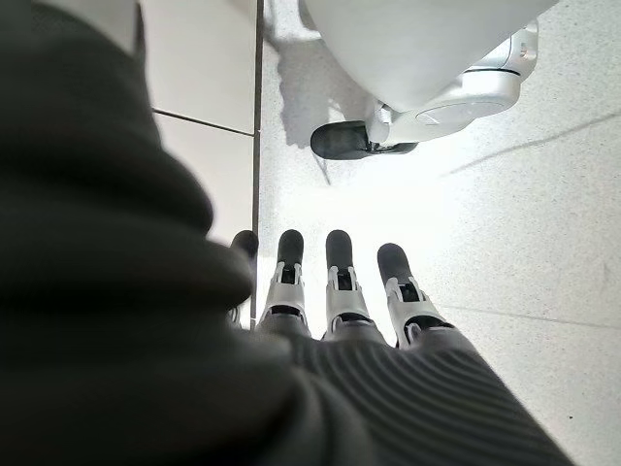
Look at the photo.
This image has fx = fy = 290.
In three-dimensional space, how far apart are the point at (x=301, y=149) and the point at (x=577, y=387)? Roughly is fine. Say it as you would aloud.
Six hundred seventy-six millimetres.

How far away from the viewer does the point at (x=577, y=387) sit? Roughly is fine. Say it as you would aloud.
Five hundred seven millimetres.

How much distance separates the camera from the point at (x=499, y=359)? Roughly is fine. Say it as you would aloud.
Five hundred fifty-two millimetres.

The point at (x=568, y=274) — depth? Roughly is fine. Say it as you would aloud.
Four hundred eighty-five millimetres.

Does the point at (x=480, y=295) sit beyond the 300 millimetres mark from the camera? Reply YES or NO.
YES.

